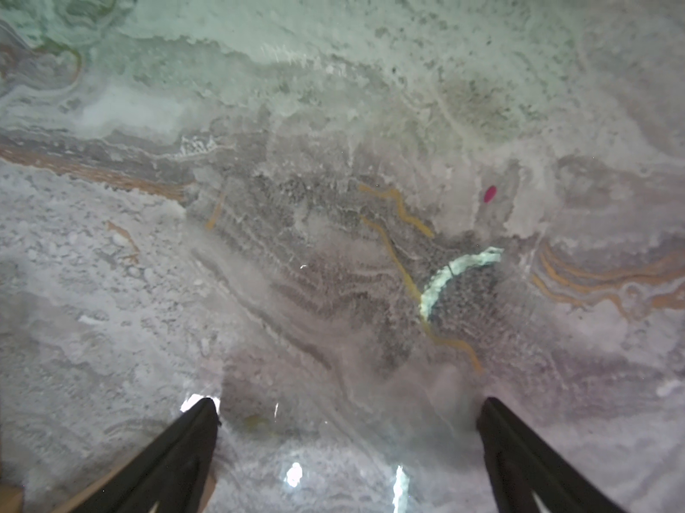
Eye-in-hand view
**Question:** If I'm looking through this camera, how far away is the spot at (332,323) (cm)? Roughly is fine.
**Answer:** 10 cm from the camera.

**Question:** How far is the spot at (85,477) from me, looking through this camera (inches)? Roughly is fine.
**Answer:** It's 4 in away.

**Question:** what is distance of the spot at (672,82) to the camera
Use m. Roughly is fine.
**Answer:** 0.09 m.

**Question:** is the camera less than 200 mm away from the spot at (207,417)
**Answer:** yes

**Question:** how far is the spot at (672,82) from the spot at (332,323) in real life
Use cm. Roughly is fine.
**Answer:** 13 cm

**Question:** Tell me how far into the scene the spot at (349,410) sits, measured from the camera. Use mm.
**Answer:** The spot at (349,410) sits about 100 mm away.

